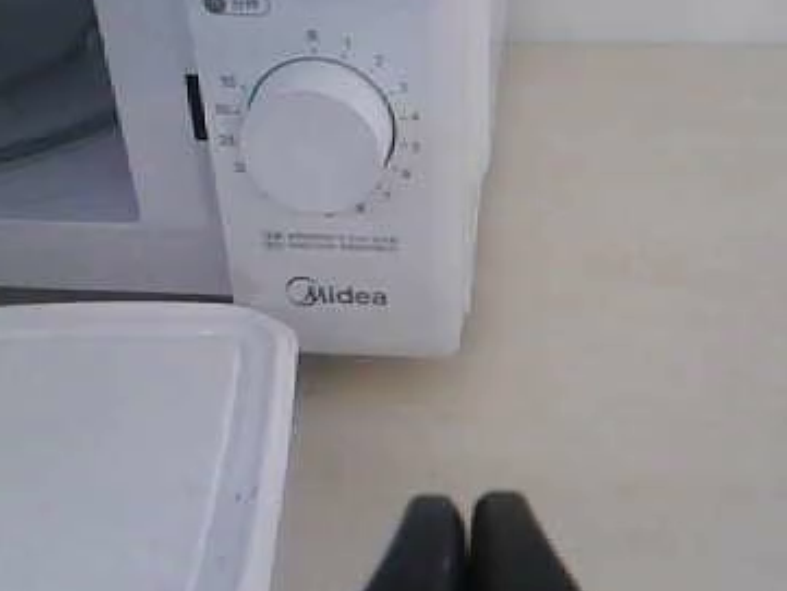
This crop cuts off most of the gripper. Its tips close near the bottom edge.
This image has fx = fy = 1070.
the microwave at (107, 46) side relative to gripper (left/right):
left
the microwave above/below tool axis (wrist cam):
up 20 mm
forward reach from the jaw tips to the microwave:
266 mm
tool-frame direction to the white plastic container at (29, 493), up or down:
down
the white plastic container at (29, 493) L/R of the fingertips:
left
